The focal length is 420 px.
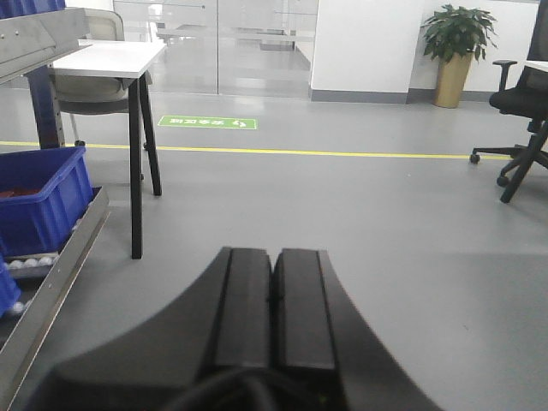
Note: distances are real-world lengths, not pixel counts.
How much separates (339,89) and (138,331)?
166.68 inches

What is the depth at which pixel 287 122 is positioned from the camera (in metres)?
3.49

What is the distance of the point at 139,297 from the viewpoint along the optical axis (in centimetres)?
146.3

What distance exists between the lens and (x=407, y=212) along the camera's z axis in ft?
7.00

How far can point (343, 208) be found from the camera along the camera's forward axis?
215.4 cm

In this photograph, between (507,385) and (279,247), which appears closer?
(507,385)

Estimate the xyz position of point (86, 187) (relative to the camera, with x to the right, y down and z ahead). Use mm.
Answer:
(-572, 8, 1359)

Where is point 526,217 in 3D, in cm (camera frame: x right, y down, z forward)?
(130.4, 16.2, 212.3)

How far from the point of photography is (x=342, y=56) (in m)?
4.01

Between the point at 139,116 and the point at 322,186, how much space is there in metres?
1.12

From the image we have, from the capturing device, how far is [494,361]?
1264 millimetres

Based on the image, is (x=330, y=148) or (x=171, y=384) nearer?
(x=171, y=384)

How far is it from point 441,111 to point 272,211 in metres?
2.62

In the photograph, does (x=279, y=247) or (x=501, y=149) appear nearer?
(x=279, y=247)

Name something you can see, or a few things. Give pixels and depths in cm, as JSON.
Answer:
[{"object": "blue bin", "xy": [44, 197], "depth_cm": 107.3}]

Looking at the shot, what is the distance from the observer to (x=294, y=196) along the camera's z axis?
225.4 centimetres

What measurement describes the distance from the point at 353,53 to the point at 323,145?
145.5 centimetres

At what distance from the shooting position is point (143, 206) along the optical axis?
208.0 centimetres
